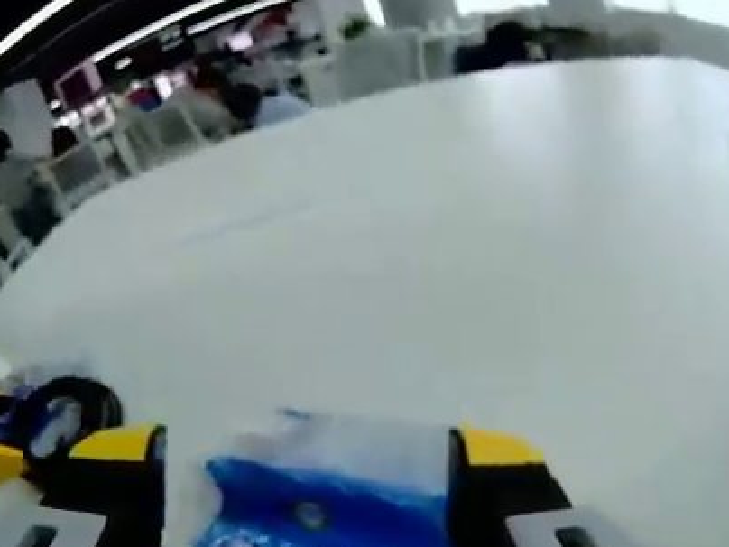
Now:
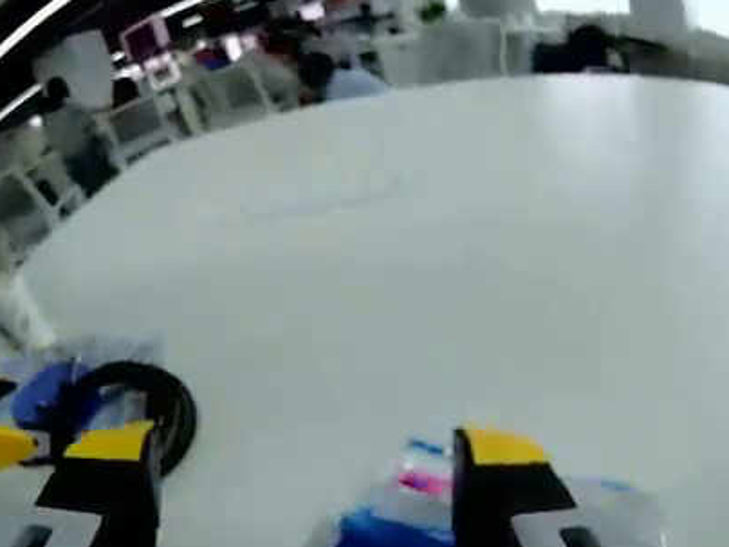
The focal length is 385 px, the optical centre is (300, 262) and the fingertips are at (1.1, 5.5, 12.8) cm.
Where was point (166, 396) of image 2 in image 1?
[95, 405]
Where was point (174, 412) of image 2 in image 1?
[101, 421]
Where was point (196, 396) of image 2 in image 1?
[124, 404]
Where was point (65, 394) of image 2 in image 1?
[19, 411]
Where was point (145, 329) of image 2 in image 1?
[83, 350]
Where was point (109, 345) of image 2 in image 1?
[53, 367]
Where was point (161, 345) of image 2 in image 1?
[93, 362]
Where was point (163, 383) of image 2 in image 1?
[94, 393]
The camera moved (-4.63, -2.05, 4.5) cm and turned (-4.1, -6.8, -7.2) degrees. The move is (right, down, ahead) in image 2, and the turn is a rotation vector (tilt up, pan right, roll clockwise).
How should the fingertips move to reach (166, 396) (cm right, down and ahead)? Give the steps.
Match in image 1: (95, 405)
Lens distortion: too large to triangulate
Depth by eye ≈ 22.7 cm
Right of the camera ≈ -8.7 cm
Down from the camera ≈ 8.6 cm
Offset = (right, down, depth) - fingertips = (-8.7, 8.6, 22.7) - (1.1, 5.5, 12.8) = (-9.8, 3.1, 9.9) cm
Between the fingers? no
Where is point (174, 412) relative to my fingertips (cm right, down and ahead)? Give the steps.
Match in image 1: (101, 421)
Lens distortion: too large to triangulate
Depth by eye ≈ 21.7 cm
Right of the camera ≈ -7.9 cm
Down from the camera ≈ 9.3 cm
Offset = (right, down, depth) - fingertips = (-7.9, 9.3, 21.7) - (1.1, 5.5, 12.8) = (-9.0, 3.8, 8.9) cm
Between the fingers? no
